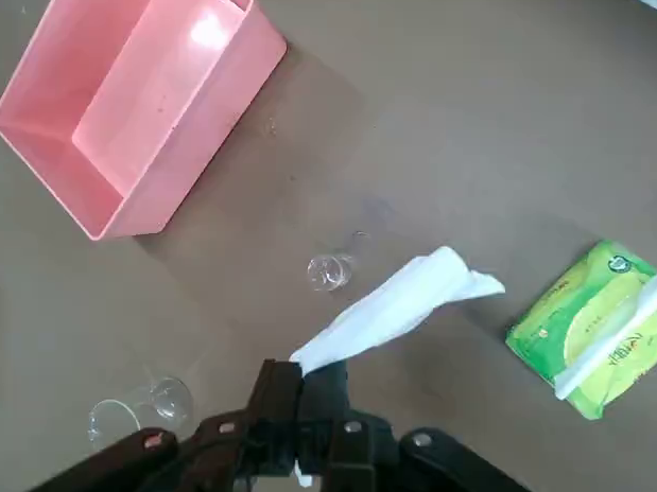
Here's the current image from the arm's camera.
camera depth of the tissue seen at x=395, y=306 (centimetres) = 17
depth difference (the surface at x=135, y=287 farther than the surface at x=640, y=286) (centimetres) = 26
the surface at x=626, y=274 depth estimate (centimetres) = 33
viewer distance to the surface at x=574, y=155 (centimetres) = 40
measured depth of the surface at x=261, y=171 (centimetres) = 51
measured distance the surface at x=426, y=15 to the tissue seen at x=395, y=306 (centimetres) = 40
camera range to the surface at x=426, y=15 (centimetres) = 44
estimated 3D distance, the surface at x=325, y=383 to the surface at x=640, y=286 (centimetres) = 31
